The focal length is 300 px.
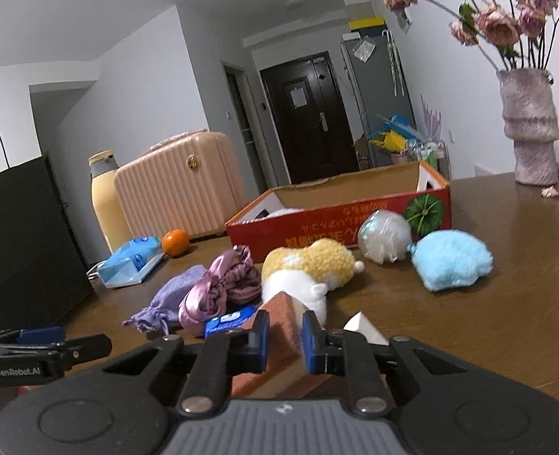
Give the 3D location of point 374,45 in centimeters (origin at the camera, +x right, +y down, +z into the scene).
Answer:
(93.5, -185.5, 249.1)

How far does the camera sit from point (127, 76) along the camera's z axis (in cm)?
271.8

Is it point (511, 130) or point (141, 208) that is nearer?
point (511, 130)

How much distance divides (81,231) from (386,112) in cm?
424.7

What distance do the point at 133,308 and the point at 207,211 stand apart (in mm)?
282

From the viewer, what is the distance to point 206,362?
0.073 m

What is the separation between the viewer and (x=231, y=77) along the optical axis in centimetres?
370.4

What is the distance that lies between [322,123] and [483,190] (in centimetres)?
440.6

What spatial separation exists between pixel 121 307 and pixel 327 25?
4.903m

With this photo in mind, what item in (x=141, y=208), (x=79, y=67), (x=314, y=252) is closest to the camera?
(x=314, y=252)

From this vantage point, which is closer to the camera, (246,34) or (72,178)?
(72,178)

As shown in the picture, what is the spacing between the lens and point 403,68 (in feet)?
7.891

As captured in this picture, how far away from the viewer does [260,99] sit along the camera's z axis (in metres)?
4.362

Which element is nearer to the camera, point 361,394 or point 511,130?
point 361,394

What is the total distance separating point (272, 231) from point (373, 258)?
0.500 feet

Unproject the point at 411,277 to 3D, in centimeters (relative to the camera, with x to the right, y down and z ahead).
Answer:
(14.4, 5.2, 29.7)

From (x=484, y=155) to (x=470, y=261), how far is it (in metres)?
1.269

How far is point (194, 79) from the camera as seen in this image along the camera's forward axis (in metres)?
2.600

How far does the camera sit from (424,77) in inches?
71.66

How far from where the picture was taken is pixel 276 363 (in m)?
0.120

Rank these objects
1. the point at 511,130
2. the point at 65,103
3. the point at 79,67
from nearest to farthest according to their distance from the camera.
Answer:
the point at 511,130 < the point at 79,67 < the point at 65,103

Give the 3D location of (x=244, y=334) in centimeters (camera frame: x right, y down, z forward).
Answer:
(-1.3, 3.8, 10.0)

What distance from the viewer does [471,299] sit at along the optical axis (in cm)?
22.9
